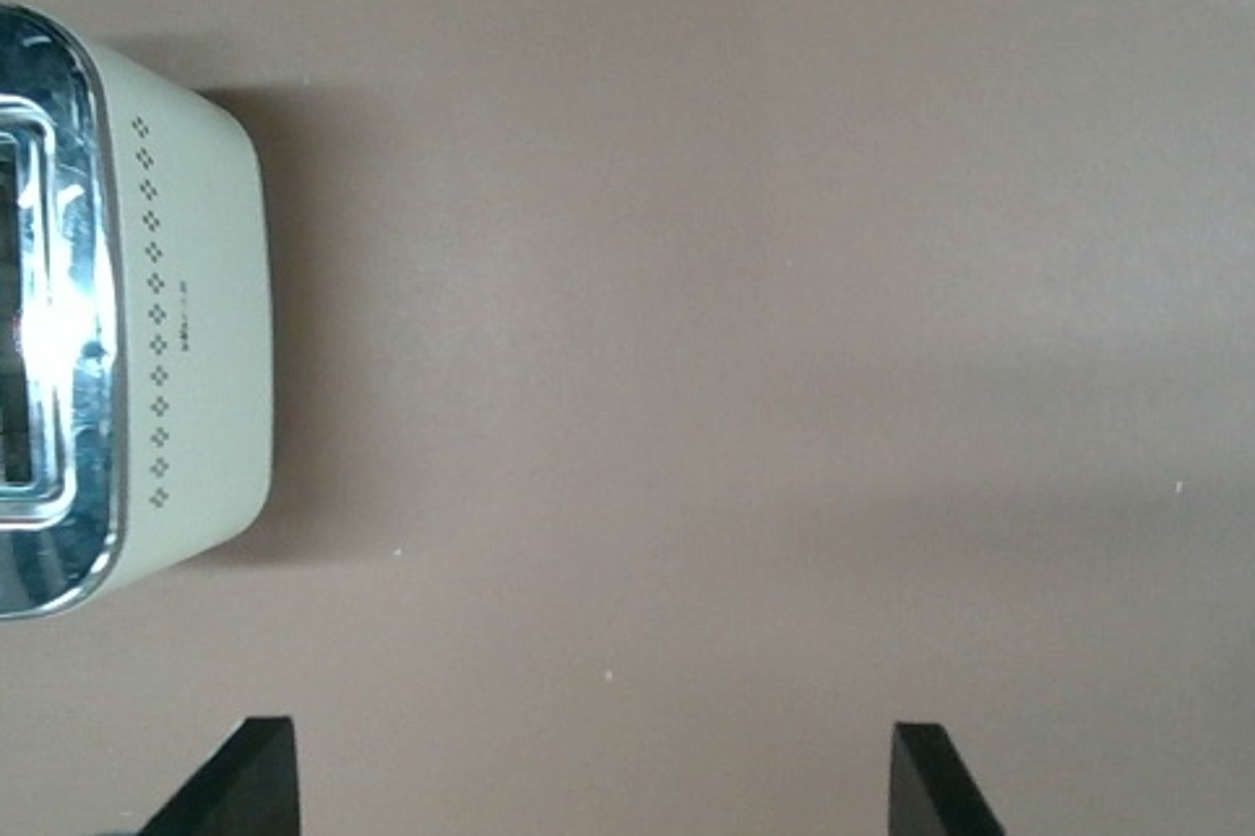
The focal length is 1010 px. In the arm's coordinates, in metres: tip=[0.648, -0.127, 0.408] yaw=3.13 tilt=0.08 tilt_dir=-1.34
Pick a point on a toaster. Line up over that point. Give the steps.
Toaster: pixel (42, 300)
Where the gripper would land: (653, 502)
Gap right in the image ≈ -0.239 m
Gap up in the image ≈ 0.103 m
Image right, in the arm's axes = (cos(yaw), sin(yaw)) = (cos(3.13), sin(3.13)) = (-1.000, 0.012)
Image up, in the arm's axes = (-sin(yaw), cos(yaw)) = (-0.012, -1.000)
Move = gap right * image right + gap up * image up = -0.239 * (-1.000, 0.012) + 0.103 * (-0.012, -1.000) = (0.238, -0.106) m
New position = tip + move = (0.648, -0.127) + (0.238, -0.106) = (0.886, -0.233) m
Length of the move = sqrt(0.238^2 + (-0.106)^2) = 0.261 m
Lined up before the move (within 0.02 m)? 0.261 >= 0.02, so no
